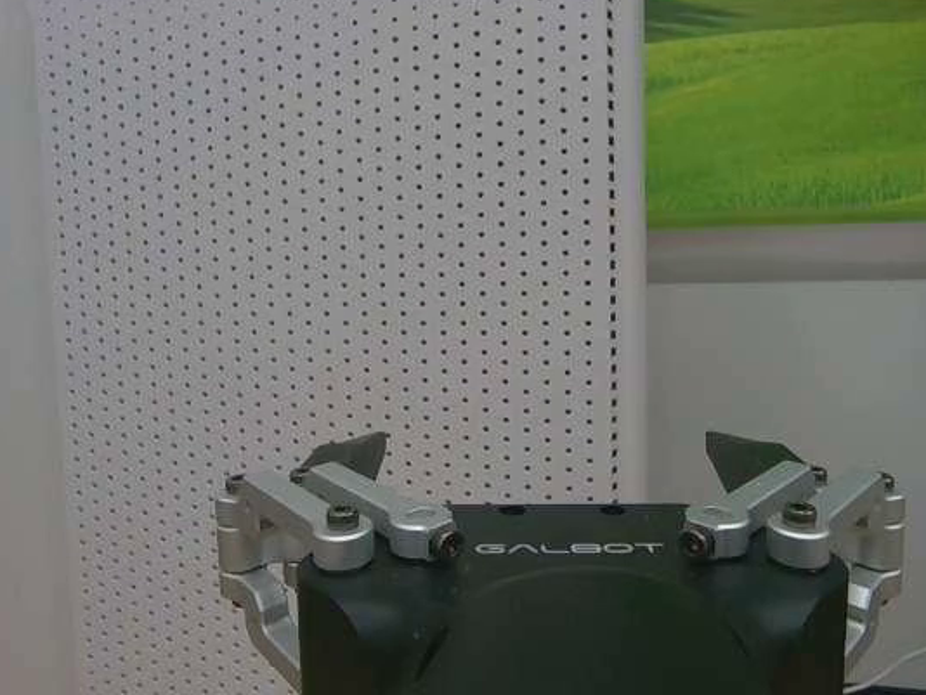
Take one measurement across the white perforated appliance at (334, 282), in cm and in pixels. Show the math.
Physical size ≈ 53.5 cm
Opposite edges: (54, 305), (642, 257)
Apparent size = √((642 − 54)² + (305 − 257)²) = 590 px
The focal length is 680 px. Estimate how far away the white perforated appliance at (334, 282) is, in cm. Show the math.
Distance from the camera = focal length × physical size ÷ apparent size = 680 × 53.5 ÷ 590 = 61.7 cm
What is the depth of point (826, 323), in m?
1.017
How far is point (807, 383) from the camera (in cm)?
102.9
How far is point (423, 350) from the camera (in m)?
0.566
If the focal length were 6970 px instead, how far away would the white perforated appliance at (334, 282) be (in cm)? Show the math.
Distance from the camera = focal length × physical size ÷ apparent size = 6970 × 53.5 ÷ 590 = 632.0 cm
